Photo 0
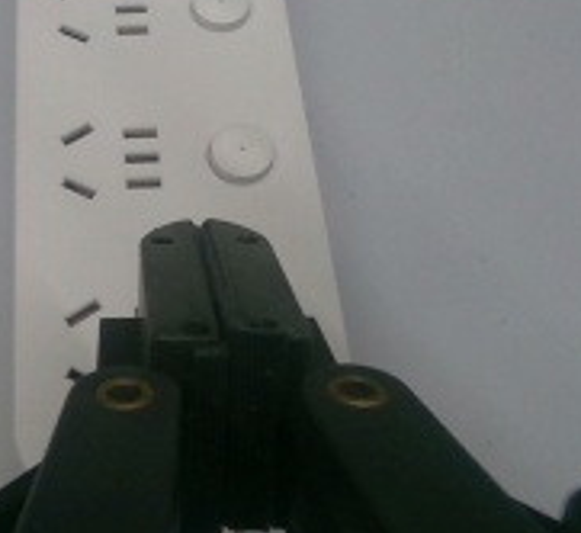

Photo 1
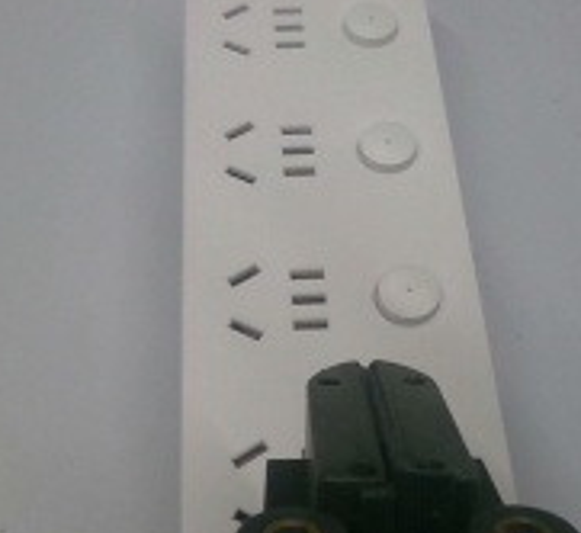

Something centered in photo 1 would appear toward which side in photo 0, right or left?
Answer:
left
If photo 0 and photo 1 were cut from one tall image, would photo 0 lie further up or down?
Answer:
down
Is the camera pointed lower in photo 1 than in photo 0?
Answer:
no
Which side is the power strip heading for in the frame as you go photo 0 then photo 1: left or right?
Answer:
right
